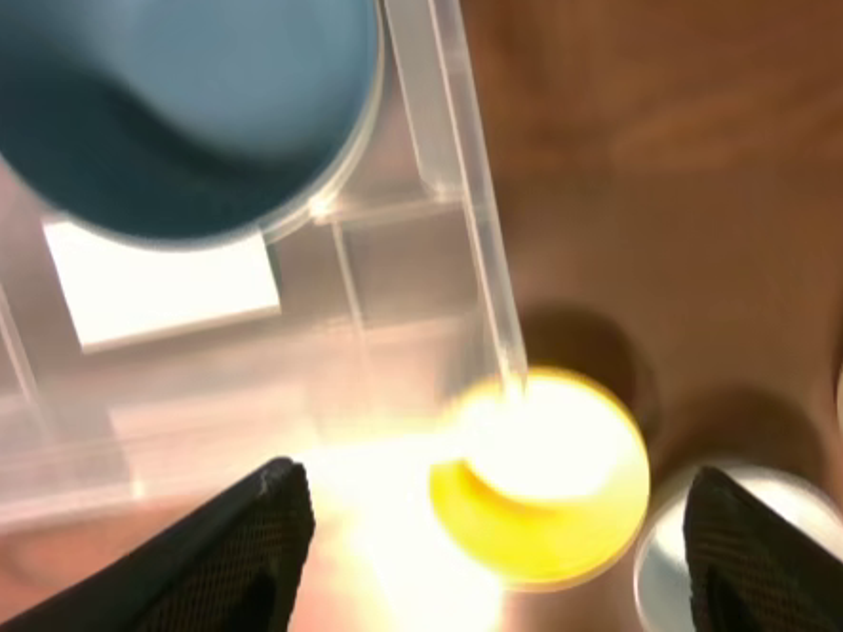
<question>If the robot grabbed at the view's centre and missed the blue bowl @ 166,63, on which side of the blue bowl @ 166,63 did that attempt land, left or right?</question>
<answer>right</answer>
<question>To centre the blue bowl @ 166,63 in the frame, would a right or left pan of the camera help?</question>
<answer>left</answer>
